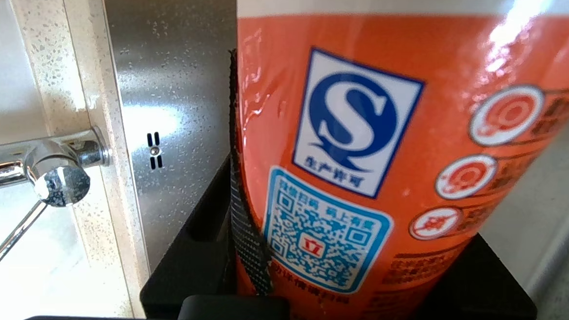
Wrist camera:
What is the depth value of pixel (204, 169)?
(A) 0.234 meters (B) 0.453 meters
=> (B) 0.453 meters
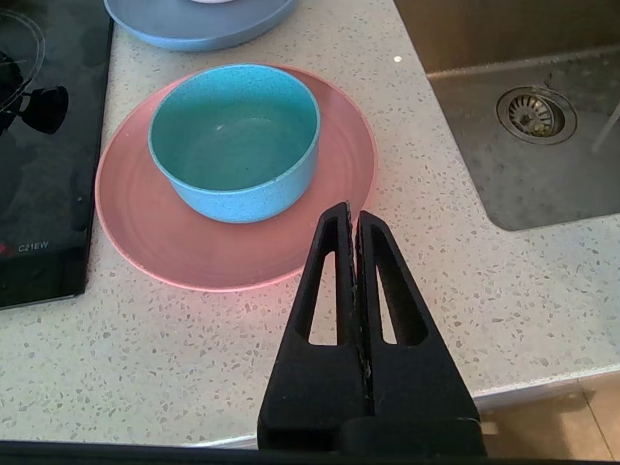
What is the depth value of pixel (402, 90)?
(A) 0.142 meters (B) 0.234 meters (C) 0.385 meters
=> (C) 0.385 meters
